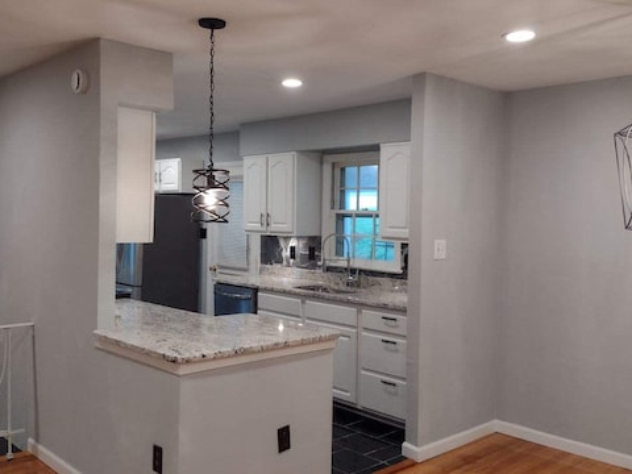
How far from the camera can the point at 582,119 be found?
12.8 feet

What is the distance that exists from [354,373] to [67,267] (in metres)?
2.17

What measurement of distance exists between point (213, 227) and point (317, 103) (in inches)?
88.3

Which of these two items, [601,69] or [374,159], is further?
[374,159]

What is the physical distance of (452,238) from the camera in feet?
12.8

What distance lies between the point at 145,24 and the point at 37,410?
234cm

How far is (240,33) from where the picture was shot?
2883mm

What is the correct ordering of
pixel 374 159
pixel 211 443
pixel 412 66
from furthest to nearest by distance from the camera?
1. pixel 374 159
2. pixel 412 66
3. pixel 211 443

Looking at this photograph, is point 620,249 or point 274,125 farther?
point 274,125

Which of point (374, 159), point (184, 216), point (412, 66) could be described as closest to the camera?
point (412, 66)

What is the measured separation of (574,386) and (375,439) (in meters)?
1.31

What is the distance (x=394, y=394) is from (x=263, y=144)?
8.33ft

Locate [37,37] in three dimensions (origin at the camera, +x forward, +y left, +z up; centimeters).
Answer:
(297, 137, 98)

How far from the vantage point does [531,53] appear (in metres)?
3.23

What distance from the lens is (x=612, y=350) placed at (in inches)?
150

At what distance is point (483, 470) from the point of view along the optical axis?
12.0 feet

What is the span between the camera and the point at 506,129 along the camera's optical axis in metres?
4.27

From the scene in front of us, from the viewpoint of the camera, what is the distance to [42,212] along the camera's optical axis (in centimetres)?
349

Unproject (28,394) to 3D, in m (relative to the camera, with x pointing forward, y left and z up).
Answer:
(3.66, 1.75, -0.96)

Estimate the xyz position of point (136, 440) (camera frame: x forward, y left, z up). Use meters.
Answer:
(2.81, 0.83, -0.94)

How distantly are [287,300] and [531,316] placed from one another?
184 cm

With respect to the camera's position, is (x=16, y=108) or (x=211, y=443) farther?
(x=16, y=108)

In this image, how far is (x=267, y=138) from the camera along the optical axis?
5513mm
